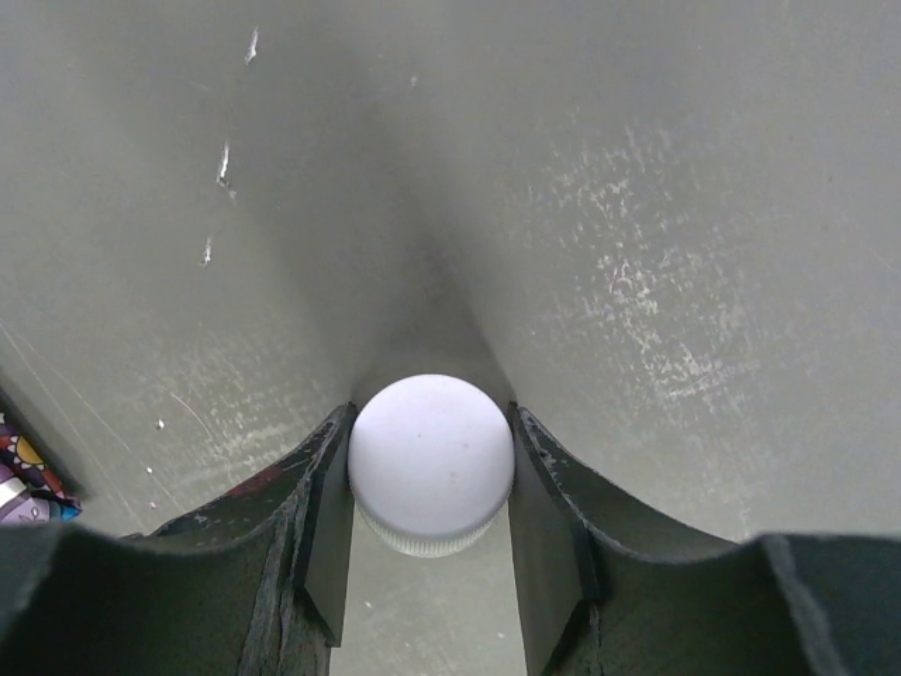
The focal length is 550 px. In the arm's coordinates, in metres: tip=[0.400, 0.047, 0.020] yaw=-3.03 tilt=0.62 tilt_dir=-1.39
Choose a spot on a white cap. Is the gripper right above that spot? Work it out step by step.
White cap: pixel (430, 459)
Going straight down, the gripper lands at: (436, 417)
Offset right in the picture ≈ 0.000 m
Offset up in the picture ≈ -0.001 m
Picture right, in the arm's axes = (cos(yaw), sin(yaw)) = (cos(-3.03), sin(-3.03)) = (-0.994, -0.111)
Picture up, in the arm's axes = (-sin(yaw), cos(yaw)) = (0.111, -0.994)
Move = offset right × picture right + offset up × picture up = 0.000 × (-0.994, -0.111) + (-0.001) × (0.111, -0.994) = (0.000, 0.001) m
New position = tip + move = (0.400, 0.047) + (0.000, 0.001) = (0.400, 0.048) m
Distance to move = √(0.000² + 0.001²) = 0.001 m
Lined up (within 0.02 m)? 0.001 < 0.02, so yes
